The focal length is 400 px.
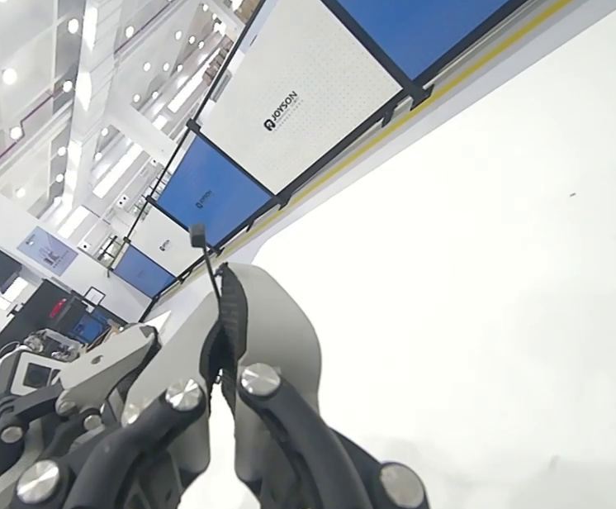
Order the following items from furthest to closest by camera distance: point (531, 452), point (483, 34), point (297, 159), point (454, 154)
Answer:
1. point (297, 159)
2. point (483, 34)
3. point (454, 154)
4. point (531, 452)

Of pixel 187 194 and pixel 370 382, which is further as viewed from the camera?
pixel 187 194

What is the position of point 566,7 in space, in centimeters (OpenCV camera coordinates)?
(97.8, -95.3, 183.2)

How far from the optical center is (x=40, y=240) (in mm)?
4778

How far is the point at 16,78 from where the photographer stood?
218.14 inches

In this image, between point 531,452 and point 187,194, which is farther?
point 187,194

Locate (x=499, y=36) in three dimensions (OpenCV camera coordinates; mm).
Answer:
(873, -1015, 2130)

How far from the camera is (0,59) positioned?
5.147m

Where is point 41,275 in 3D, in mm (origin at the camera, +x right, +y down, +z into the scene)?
(-3832, 270, 4727)

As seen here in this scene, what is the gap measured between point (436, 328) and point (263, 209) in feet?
10.970

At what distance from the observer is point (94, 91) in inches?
246.13

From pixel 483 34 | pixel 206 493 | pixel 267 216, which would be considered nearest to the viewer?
pixel 206 493

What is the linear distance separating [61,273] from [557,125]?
19.116 feet

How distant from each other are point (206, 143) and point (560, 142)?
3.188 metres

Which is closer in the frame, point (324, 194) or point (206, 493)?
point (206, 493)

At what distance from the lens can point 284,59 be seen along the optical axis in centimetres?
252.4

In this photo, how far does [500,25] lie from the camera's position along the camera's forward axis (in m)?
2.181

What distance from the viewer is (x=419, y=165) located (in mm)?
487

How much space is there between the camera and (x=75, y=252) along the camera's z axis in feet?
16.358

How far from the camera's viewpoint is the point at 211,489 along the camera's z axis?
34.3 cm

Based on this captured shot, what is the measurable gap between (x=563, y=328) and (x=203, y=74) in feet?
25.948

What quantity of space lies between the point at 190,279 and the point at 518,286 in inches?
178.22

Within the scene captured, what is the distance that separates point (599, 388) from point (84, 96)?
7793 mm
